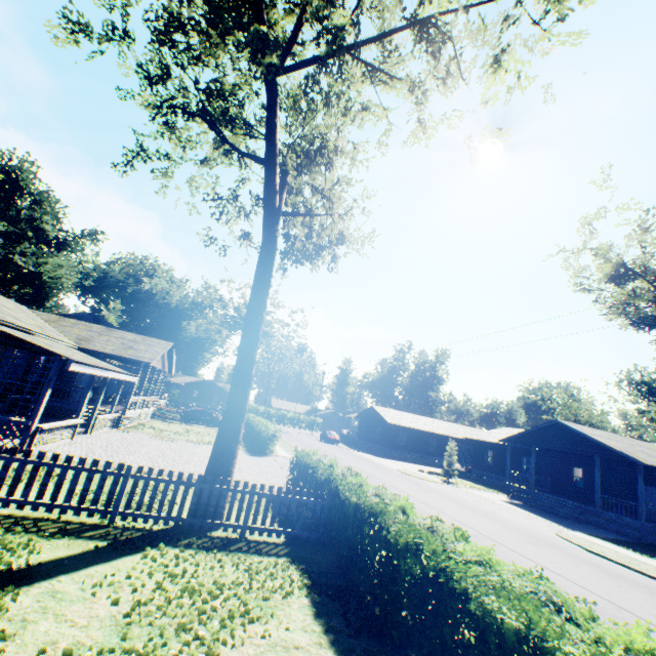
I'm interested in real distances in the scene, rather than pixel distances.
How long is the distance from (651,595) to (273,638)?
42.3 ft

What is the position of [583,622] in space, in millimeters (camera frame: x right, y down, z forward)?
(2819, 3248, 3615)

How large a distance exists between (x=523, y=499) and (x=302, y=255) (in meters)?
29.5

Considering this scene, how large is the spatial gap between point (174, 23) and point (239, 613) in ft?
56.5

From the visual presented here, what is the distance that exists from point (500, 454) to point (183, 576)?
38326 millimetres

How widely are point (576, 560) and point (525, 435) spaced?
17.4 metres

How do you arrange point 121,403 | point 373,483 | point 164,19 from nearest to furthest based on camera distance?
point 164,19, point 373,483, point 121,403

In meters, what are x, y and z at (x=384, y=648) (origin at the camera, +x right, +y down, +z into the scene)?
(0.90, 5.07, 5.19)

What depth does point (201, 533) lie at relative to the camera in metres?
8.00

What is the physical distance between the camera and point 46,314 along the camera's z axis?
81.7ft

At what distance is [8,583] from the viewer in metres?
4.78

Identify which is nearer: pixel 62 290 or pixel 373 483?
pixel 373 483

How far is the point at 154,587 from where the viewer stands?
17.8 ft

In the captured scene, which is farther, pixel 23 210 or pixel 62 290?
pixel 23 210

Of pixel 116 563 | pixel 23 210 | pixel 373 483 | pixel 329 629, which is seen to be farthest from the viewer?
pixel 23 210

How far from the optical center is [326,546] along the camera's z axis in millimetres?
8812

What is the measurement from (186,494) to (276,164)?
971cm

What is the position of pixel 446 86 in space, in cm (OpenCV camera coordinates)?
(355, -723, 983)

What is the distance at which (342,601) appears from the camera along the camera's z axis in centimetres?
624

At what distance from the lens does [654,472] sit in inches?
926

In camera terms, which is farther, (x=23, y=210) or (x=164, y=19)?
(x=23, y=210)

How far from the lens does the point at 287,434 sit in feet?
158

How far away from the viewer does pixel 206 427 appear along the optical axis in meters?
33.1
